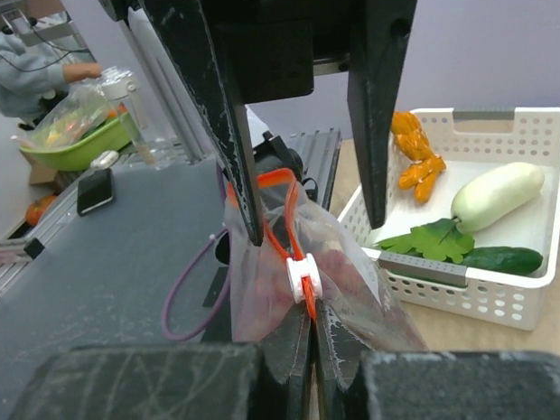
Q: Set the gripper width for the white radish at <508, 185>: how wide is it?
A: About 5.2cm
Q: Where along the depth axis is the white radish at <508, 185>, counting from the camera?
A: About 44.8cm
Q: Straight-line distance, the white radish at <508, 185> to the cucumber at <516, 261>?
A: About 10.0cm
